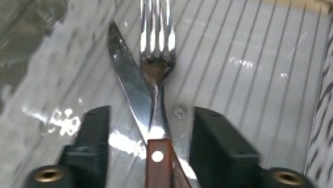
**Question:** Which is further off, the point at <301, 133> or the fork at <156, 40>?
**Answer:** fork at <156, 40>

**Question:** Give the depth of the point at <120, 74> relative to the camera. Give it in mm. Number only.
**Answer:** 188

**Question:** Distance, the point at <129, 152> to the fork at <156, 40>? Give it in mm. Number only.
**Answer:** 84

